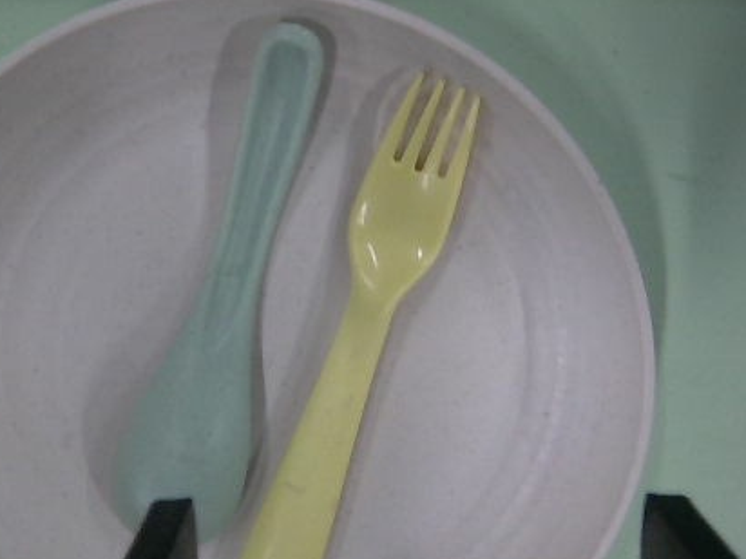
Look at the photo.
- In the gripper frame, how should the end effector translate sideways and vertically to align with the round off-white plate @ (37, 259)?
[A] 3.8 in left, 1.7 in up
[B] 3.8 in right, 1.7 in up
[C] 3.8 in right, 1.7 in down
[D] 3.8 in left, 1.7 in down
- A
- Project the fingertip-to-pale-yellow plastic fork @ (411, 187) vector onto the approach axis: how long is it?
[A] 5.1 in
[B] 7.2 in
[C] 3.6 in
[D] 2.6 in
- D
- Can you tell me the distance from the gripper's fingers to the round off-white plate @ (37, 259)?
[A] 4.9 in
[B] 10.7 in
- A
